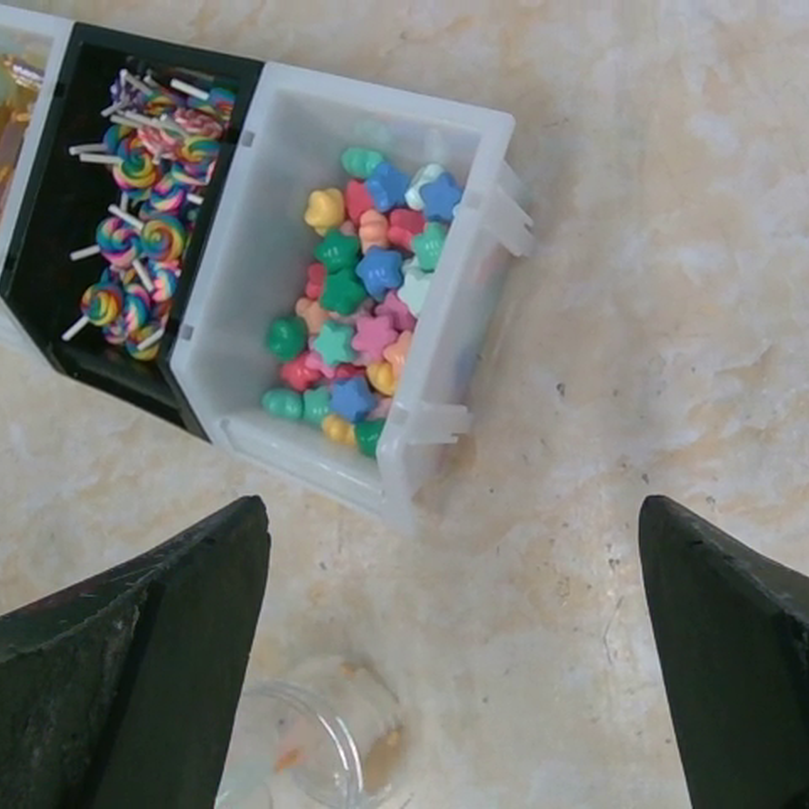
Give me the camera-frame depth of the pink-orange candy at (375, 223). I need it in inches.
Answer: 14.1 inches
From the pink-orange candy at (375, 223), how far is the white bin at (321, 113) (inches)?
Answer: 2.2 inches
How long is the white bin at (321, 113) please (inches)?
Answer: 7.2 inches
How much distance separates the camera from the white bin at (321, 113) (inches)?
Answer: 13.0 inches
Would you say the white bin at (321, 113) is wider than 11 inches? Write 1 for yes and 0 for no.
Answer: 0
